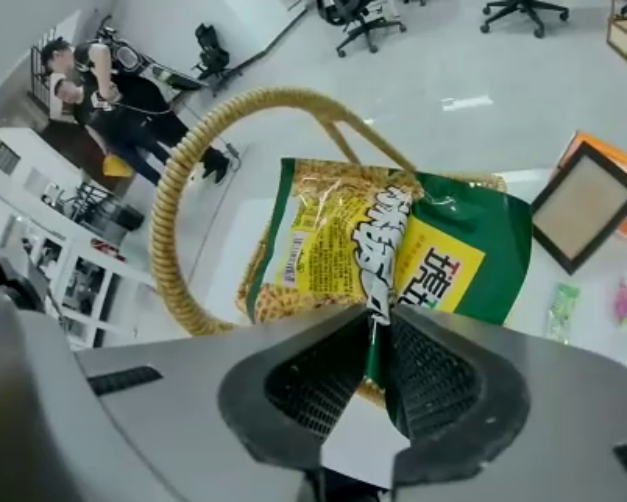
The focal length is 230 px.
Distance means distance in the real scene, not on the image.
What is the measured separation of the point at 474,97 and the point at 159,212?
1.297 m

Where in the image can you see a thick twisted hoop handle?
(167, 220)

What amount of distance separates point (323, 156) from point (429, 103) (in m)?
0.669

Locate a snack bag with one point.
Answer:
(415, 250)

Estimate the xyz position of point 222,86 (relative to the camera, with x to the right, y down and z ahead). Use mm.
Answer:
(-1783, -2743, 3570)

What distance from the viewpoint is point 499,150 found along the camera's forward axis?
26.51 inches

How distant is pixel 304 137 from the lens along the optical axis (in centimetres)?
146.6

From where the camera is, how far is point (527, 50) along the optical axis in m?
0.632

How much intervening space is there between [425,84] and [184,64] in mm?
4738

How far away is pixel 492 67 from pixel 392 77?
2.121 ft

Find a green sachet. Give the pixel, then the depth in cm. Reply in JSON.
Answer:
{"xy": [560, 309], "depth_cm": 20.1}

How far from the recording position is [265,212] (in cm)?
61.5

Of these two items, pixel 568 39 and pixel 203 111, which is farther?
pixel 203 111

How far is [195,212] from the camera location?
6.322 ft

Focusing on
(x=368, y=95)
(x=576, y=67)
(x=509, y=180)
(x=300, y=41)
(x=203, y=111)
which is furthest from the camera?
(x=203, y=111)

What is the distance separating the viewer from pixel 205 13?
8.588ft

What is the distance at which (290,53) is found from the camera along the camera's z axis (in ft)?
8.230

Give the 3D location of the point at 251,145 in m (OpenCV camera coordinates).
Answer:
(-0.537, -0.829, 1.843)

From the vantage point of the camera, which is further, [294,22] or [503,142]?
[294,22]

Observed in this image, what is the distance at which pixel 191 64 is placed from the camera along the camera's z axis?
352.0cm
